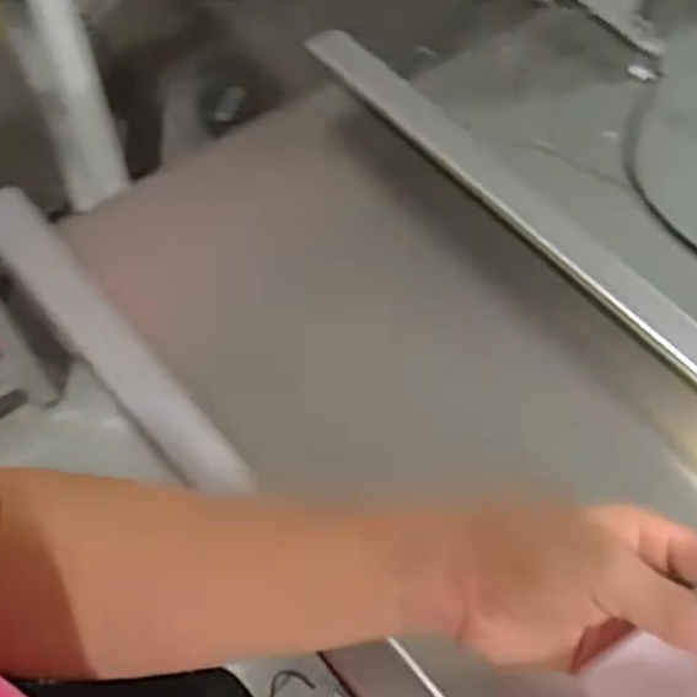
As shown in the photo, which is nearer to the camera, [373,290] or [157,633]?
[157,633]

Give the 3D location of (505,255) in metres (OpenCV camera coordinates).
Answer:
(0.136, -0.080, 0.732)

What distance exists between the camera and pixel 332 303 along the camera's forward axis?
0.799 m

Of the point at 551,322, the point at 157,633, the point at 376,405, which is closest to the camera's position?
the point at 157,633

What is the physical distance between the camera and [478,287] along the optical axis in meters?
0.751

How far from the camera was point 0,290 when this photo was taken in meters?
1.310

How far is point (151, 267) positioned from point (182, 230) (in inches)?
1.87

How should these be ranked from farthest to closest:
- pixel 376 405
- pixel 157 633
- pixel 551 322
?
1. pixel 376 405
2. pixel 551 322
3. pixel 157 633

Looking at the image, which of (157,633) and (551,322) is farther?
(551,322)

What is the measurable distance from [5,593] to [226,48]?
1378mm

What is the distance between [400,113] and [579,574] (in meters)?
0.454

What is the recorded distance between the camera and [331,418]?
82.7cm

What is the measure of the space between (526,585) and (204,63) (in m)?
1.479

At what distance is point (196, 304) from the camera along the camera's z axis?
2.674 ft

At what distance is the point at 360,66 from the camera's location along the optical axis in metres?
0.664

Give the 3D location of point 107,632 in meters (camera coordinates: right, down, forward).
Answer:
(-0.097, 0.116, 0.369)

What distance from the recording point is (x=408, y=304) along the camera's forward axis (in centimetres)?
77.6

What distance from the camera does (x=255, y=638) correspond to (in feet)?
1.209

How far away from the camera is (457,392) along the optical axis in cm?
78.4

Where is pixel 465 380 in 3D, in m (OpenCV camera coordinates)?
(0.107, 0.029, 0.779)

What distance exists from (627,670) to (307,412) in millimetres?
523
